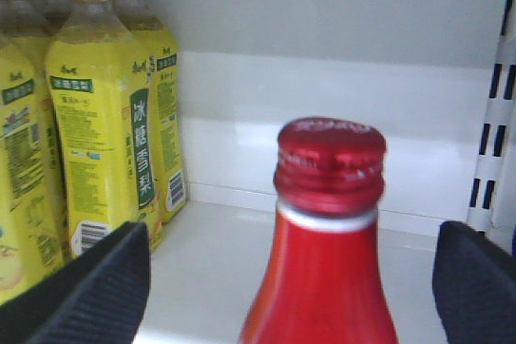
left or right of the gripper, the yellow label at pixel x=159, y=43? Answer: left
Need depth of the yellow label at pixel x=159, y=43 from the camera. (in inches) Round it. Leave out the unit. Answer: 16
